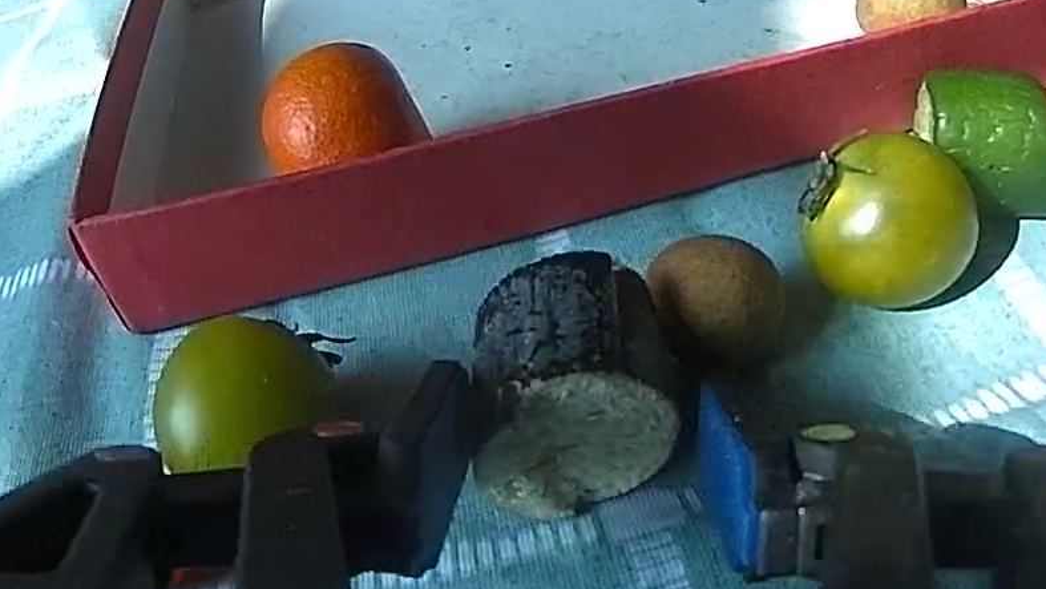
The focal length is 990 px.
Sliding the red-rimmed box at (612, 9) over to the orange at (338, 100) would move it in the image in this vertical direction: down.
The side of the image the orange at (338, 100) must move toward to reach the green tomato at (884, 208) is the right.
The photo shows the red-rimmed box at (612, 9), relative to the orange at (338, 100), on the right.
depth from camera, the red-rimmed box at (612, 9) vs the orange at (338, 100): farther
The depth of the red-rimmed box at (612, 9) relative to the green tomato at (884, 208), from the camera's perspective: farther.
